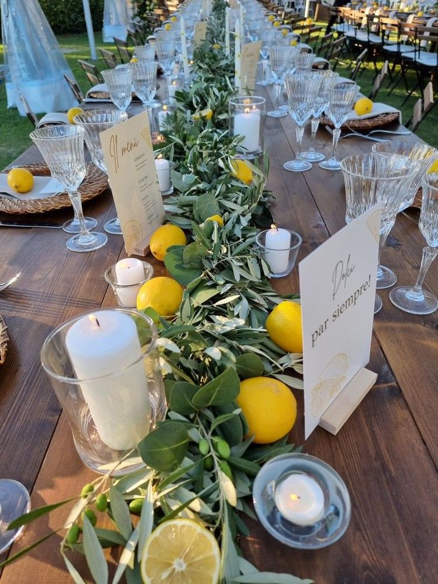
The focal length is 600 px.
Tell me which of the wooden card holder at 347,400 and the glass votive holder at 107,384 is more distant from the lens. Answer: My answer is the wooden card holder.
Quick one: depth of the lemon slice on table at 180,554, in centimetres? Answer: I'd say 40 centimetres.
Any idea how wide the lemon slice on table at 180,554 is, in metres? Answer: Something like 0.05 metres.
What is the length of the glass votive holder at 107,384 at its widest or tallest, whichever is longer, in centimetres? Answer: I'd guess 13 centimetres.
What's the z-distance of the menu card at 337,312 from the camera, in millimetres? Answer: 506 millimetres.
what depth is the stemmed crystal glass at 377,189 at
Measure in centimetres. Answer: Around 64 centimetres.
